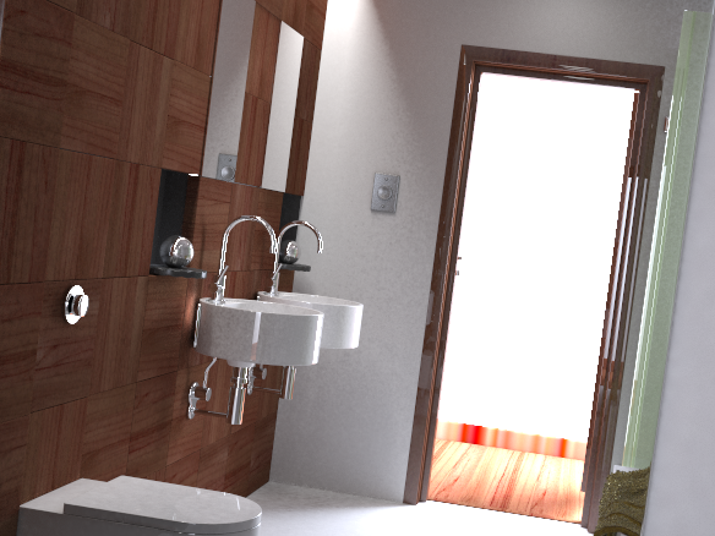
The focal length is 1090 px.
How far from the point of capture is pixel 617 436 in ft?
6.82

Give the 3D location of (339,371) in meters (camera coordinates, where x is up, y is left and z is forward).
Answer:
(-0.21, 0.03, 2.19)

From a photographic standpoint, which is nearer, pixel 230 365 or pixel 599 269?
pixel 599 269

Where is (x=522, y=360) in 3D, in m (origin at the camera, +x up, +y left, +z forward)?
(-0.18, -0.32, 2.12)

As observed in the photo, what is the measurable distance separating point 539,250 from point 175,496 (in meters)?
0.90

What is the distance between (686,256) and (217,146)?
96 centimetres

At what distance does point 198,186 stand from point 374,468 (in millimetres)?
673

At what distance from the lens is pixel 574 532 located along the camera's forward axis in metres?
2.10

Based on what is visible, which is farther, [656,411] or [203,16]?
[203,16]

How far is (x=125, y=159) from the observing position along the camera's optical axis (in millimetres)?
2285

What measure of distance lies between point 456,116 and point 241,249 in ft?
1.67

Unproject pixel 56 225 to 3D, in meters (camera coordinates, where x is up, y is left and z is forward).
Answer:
(0.09, 0.62, 2.32)

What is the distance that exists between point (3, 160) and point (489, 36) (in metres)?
1.04

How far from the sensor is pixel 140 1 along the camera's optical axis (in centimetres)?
227

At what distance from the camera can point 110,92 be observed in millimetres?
2289

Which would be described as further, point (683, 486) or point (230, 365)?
point (230, 365)

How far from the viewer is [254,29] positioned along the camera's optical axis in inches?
87.5

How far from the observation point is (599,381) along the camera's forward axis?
2.08m

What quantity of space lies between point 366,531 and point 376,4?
1055 millimetres

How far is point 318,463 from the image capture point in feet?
7.24

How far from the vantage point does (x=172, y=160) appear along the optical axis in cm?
226
